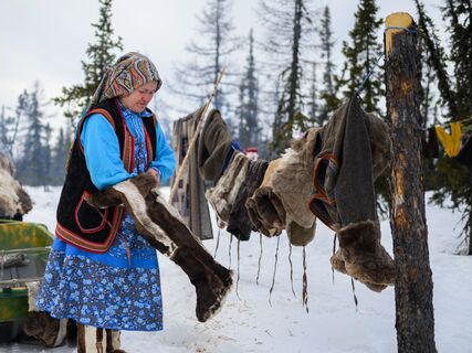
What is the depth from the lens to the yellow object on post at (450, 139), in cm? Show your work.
Edges: (451, 122), (451, 157)
True size across the line of sight ≈ 36.4 cm
Size in the image = 157 - 122 = 35 px
Focal length ≈ 490 px
Depth = focal length * true size / size in the image = 490 * 36.4 / 35 = 509.6 cm
